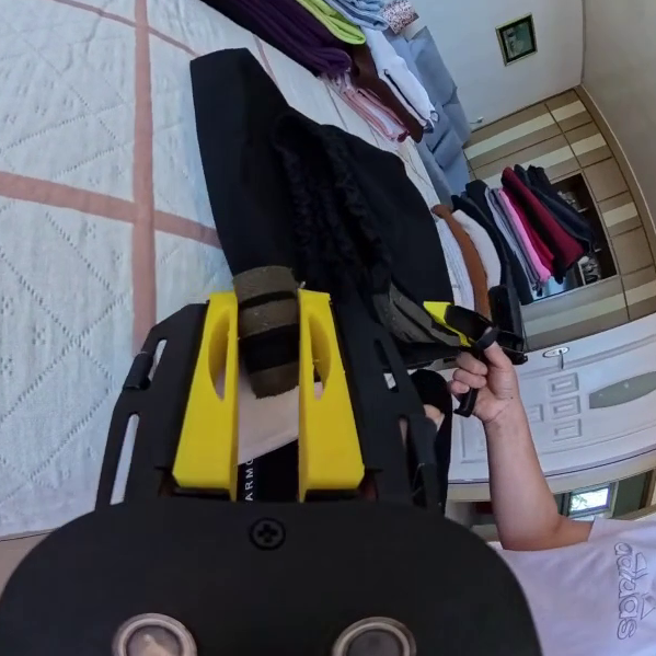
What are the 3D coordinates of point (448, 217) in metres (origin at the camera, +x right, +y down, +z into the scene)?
(0.515, -0.437, 1.189)

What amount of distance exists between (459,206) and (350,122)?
694mm

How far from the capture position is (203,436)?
0.226 feet

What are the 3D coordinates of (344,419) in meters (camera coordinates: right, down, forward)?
(0.005, 0.024, 0.080)

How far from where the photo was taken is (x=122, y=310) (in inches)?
6.17

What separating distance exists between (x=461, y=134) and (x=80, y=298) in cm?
554.9

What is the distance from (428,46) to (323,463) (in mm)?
4101

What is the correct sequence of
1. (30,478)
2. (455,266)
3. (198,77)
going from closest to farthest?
1. (30,478)
2. (198,77)
3. (455,266)

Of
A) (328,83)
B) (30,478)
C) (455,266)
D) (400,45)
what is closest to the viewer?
(30,478)

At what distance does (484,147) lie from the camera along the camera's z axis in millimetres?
4656

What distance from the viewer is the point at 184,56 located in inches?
9.46

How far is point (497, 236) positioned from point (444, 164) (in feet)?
13.268

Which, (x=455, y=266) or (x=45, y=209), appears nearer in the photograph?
(x=45, y=209)

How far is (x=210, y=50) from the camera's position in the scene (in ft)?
0.940

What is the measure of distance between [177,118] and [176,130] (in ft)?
0.060

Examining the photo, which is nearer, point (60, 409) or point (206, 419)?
point (206, 419)

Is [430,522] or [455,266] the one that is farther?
[455,266]

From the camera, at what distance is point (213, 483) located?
62 mm

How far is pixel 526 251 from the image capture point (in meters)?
1.016

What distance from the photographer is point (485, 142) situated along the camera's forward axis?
181.76 inches

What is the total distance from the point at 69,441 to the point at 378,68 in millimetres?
957

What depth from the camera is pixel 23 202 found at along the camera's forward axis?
4.16 inches

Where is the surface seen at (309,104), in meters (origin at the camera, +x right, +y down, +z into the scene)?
(-0.016, -0.425, 0.493)
